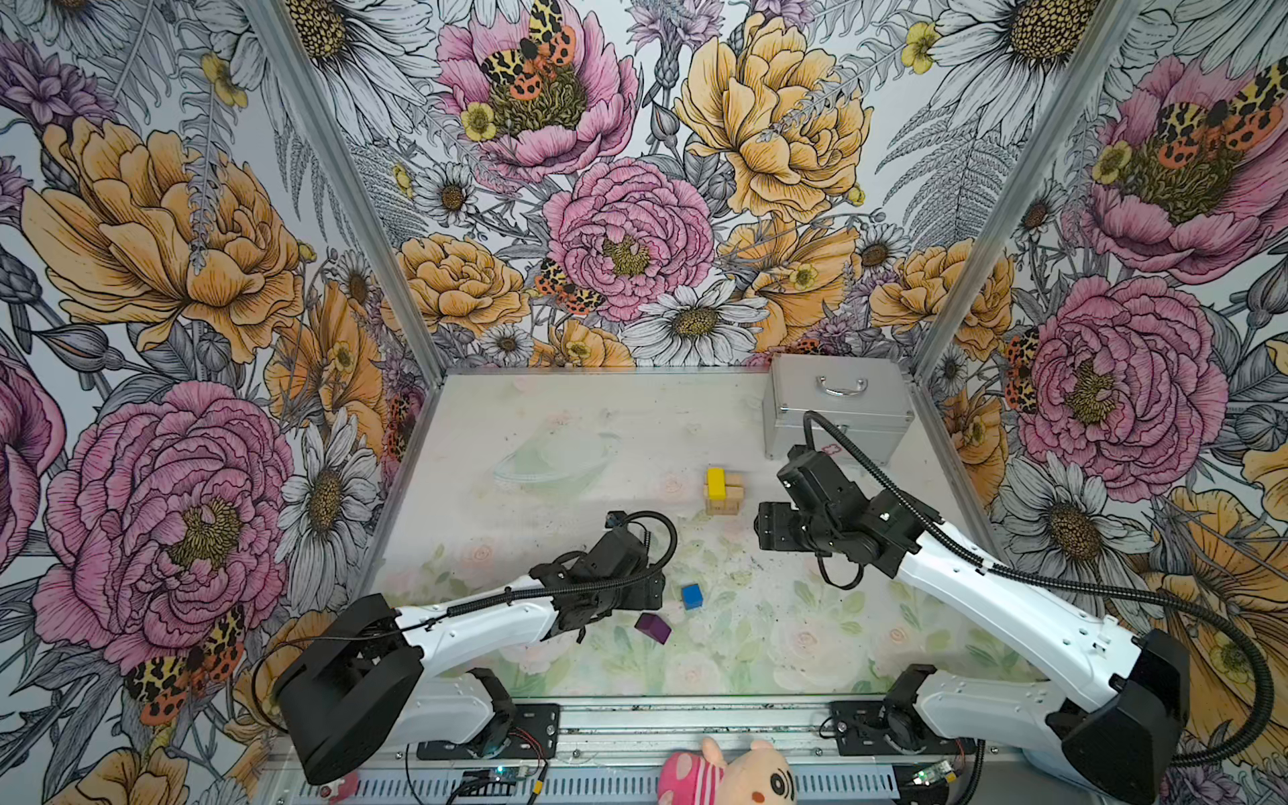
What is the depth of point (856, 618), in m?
0.871
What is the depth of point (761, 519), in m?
0.716
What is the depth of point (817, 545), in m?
0.635
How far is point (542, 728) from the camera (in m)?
0.754
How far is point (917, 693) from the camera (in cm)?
65.0
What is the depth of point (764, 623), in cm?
85.8
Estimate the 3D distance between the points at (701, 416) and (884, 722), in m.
0.659
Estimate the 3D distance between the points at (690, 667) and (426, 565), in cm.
50.1
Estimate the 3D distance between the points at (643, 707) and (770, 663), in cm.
21.3
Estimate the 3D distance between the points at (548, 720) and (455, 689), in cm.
22.5
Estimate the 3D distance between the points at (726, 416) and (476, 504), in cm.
56.4
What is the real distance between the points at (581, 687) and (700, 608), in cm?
22.8
